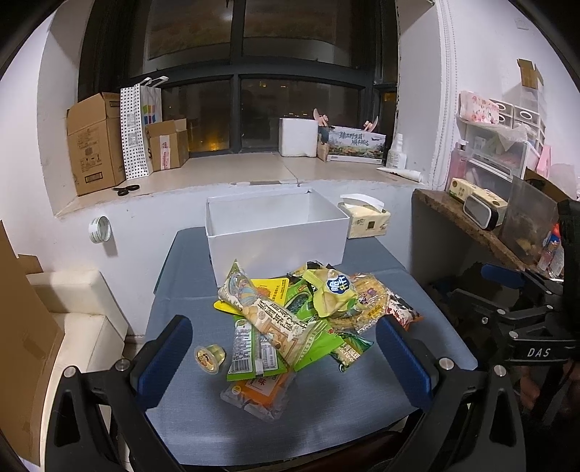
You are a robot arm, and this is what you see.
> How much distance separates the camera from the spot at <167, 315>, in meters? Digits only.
0.362
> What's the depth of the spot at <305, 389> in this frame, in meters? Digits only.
0.269
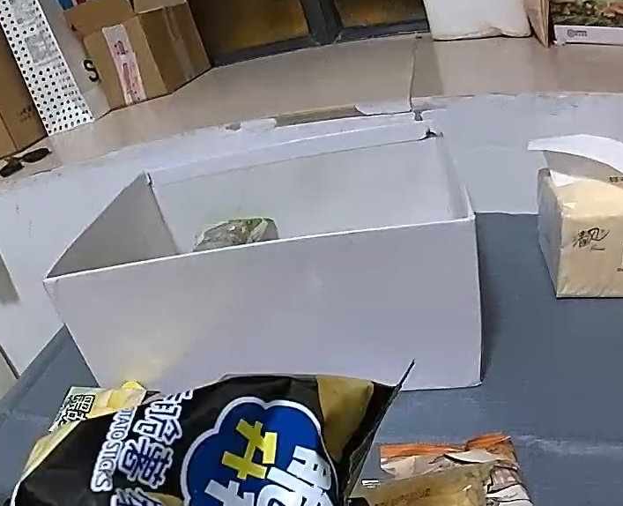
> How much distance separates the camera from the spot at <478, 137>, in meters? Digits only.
0.512
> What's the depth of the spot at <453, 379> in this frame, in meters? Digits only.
0.342
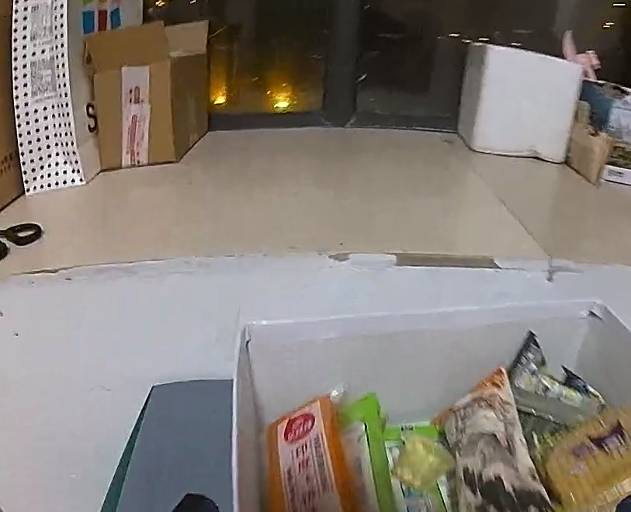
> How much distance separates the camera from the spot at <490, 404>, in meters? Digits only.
0.302
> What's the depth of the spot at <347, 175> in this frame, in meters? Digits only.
0.593
